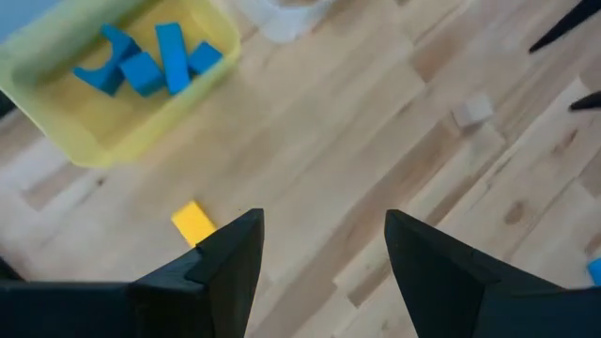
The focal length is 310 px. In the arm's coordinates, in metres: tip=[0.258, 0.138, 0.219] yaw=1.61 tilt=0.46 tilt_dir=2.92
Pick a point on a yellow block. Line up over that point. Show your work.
Yellow block: pixel (194, 225)
Going straight down, the gripper lands at: (285, 209)
Offset right in the image ≈ -0.094 m
Offset up in the image ≈ -0.016 m
Image right, in the arm's axes = (cos(yaw), sin(yaw)) = (cos(1.61), sin(1.61)) = (-0.039, 0.999)
Image up, in the arm's axes = (-sin(yaw), cos(yaw)) = (-0.999, -0.039)
Move = offset right · image right + offset up · image up = -0.094 · (-0.039, 0.999) + (-0.016) · (-0.999, -0.039) = (0.020, -0.093) m
New position = tip + move = (0.258, 0.138) + (0.020, -0.093) = (0.278, 0.045) m
Distance to move = √(0.020² + (-0.093)²) = 0.095 m
Lined up to begin with (within 0.02 m)? 0.095 ≥ 0.02, so no
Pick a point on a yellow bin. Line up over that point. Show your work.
Yellow bin: pixel (103, 127)
Going straight down, the gripper lands at: (285, 209)
Offset right in the image ≈ -0.192 m
Offset up in the image ≈ 0.087 m
Image right, in the arm's axes = (cos(yaw), sin(yaw)) = (cos(1.61), sin(1.61)) = (-0.039, 0.999)
Image up, in the arm's axes = (-sin(yaw), cos(yaw)) = (-0.999, -0.039)
Move = offset right · image right + offset up · image up = -0.192 · (-0.039, 0.999) + 0.087 · (-0.999, -0.039) = (-0.079, -0.195) m
New position = tip + move = (0.258, 0.138) + (-0.079, -0.195) = (0.179, -0.057) m
Distance to move = √((-0.079)² + (-0.195)²) = 0.210 m
Lined up to begin with (within 0.02 m)? 0.210 ≥ 0.02, so no
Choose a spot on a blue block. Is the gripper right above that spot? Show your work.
Blue block: pixel (105, 78)
Going straight down, the gripper lands at: (285, 209)
Offset right in the image ≈ -0.178 m
Offset up in the image ≈ 0.128 m
Image right, in the arm's axes = (cos(yaw), sin(yaw)) = (cos(1.61), sin(1.61)) = (-0.039, 0.999)
Image up, in the arm's axes = (-sin(yaw), cos(yaw)) = (-0.999, -0.039)
Move = offset right · image right + offset up · image up = -0.178 · (-0.039, 0.999) + 0.128 · (-0.999, -0.039) = (-0.121, -0.183) m
New position = tip + move = (0.258, 0.138) + (-0.121, -0.183) = (0.137, -0.045) m
Distance to move = √((-0.121)² + (-0.183)²) = 0.219 m
Lined up (within 0.02 m)? 0.219 ≥ 0.02, so no
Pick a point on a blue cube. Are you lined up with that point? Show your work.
Blue cube: pixel (141, 69)
Going straight down, the gripper lands at: (285, 209)
Offset right in the image ≈ -0.145 m
Offset up in the image ≈ 0.138 m
Image right, in the arm's axes = (cos(yaw), sin(yaw)) = (cos(1.61), sin(1.61)) = (-0.039, 0.999)
Image up, in the arm's axes = (-sin(yaw), cos(yaw)) = (-0.999, -0.039)
Move = offset right · image right + offset up · image up = -0.145 · (-0.039, 0.999) + 0.138 · (-0.999, -0.039) = (-0.132, -0.150) m
New position = tip + move = (0.258, 0.138) + (-0.132, -0.150) = (0.126, -0.012) m
Distance to move = √((-0.132)² + (-0.150)²) = 0.200 m
Lined up (within 0.02 m)? 0.200 ≥ 0.02, so no
